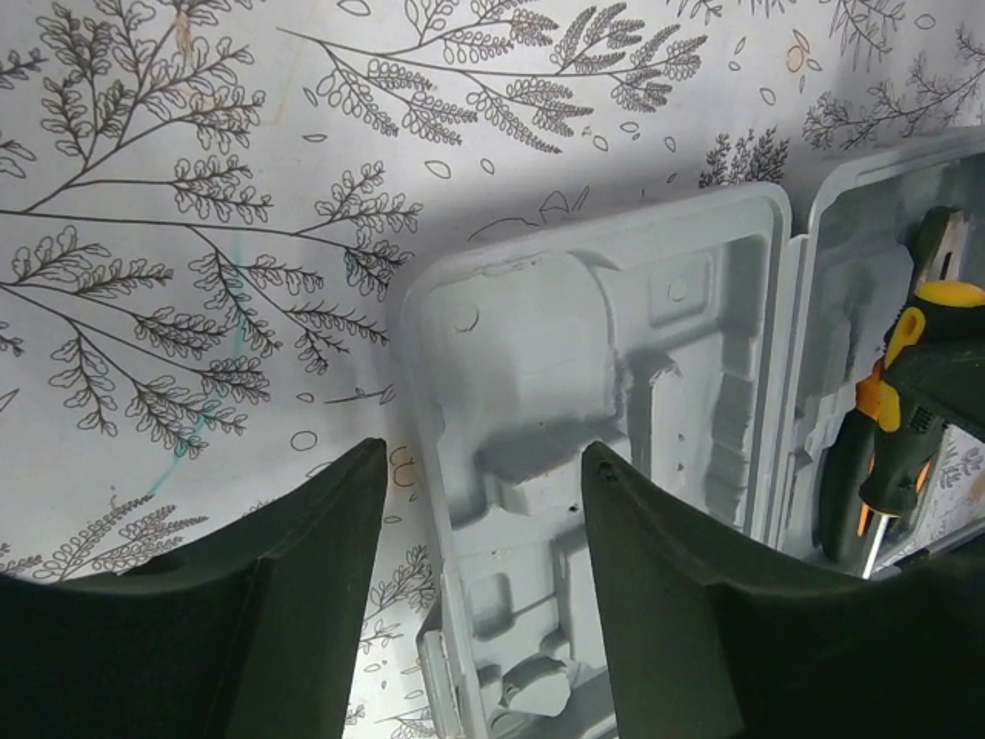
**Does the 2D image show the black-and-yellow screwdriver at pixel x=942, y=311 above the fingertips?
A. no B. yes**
B. yes

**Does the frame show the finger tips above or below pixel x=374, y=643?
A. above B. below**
A. above

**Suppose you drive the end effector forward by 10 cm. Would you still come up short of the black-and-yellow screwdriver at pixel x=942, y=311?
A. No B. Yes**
A. No

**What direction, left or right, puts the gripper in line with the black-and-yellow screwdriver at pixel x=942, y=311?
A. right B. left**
A. right

